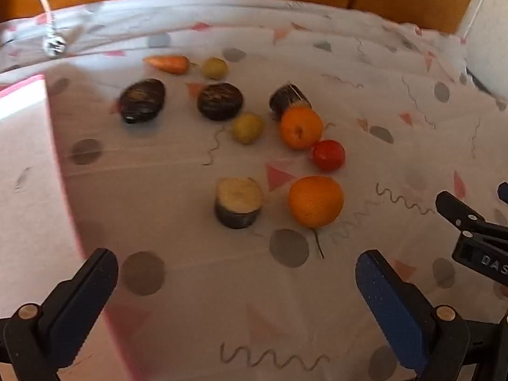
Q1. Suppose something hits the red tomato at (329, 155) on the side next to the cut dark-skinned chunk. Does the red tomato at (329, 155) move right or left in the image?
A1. Right

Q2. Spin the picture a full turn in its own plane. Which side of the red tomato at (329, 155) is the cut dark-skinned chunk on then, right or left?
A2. Left

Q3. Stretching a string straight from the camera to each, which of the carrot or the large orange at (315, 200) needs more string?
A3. The carrot

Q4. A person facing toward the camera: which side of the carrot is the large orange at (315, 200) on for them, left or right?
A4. Left

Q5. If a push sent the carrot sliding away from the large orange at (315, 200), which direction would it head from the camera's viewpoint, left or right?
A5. Left

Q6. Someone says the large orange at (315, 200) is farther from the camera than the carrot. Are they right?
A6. No

